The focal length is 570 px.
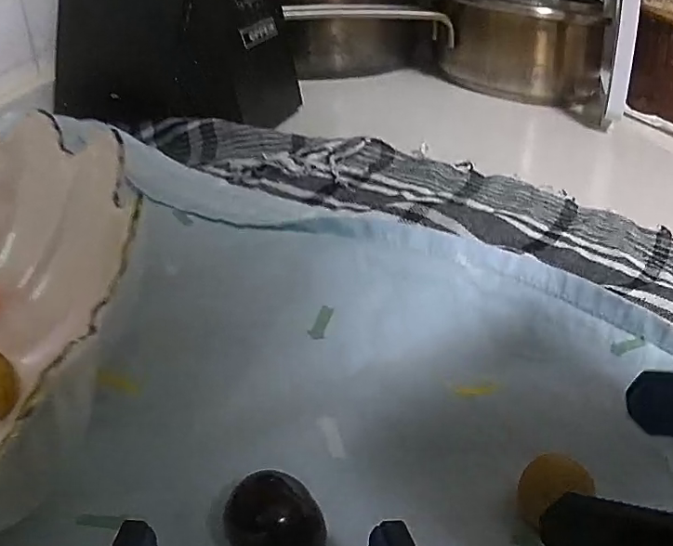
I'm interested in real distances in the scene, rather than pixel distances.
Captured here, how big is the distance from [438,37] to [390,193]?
239mm

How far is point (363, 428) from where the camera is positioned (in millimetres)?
171

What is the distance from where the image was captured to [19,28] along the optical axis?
369 millimetres

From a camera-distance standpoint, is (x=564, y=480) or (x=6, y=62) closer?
(x=564, y=480)

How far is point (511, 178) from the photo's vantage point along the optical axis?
314 millimetres

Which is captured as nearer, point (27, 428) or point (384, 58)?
point (27, 428)

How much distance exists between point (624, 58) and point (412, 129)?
176mm

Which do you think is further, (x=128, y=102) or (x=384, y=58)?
(x=384, y=58)

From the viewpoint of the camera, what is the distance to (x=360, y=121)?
398 millimetres

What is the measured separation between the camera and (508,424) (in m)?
0.17

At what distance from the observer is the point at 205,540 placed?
139 mm

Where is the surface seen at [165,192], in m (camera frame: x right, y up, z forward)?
(-0.090, 0.045, 0.297)

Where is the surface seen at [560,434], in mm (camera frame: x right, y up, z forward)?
(74, -49, 170)

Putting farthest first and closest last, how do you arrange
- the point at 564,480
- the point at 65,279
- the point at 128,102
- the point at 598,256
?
the point at 128,102
the point at 598,256
the point at 65,279
the point at 564,480

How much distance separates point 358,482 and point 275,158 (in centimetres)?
21.8

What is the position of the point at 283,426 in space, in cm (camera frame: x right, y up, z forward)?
(-1.6, -4.7, 17.1)

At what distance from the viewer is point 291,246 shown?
0.25 meters

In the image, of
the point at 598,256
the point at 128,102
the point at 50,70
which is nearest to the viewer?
the point at 598,256

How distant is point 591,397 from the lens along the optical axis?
0.18m

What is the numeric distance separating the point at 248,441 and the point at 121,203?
8.5 centimetres

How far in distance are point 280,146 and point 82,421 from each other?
23.9cm

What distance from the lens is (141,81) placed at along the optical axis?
0.35 m

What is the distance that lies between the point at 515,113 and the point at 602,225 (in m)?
0.18
